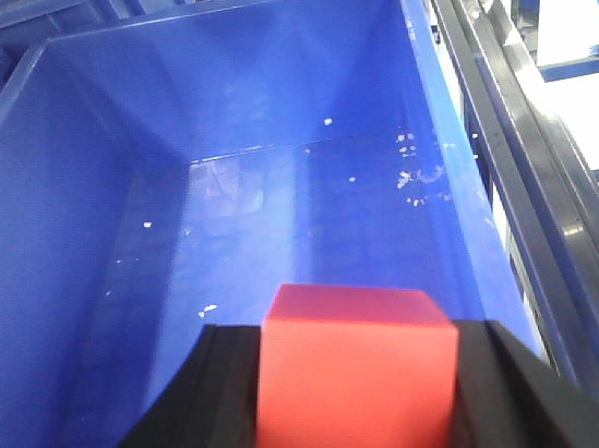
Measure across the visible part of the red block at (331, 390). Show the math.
Real size ~ 3.2 cm
Edges: (260, 387), (453, 397)
Size in the image = sqrt((453 - 260)**2 + (397 - 387)**2) = 193 px
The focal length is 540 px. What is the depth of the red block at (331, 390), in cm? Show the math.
Distance from the camera = focal length * real size / size in the image = 540 * 3.2 / 193 = 9.0 cm
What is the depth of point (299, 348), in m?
0.088
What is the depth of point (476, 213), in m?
0.284
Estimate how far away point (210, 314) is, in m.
0.475
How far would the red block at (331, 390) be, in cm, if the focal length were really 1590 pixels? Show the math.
Distance from the camera = focal length * real size / size in the image = 1590 * 3.2 / 193 = 26.4 cm
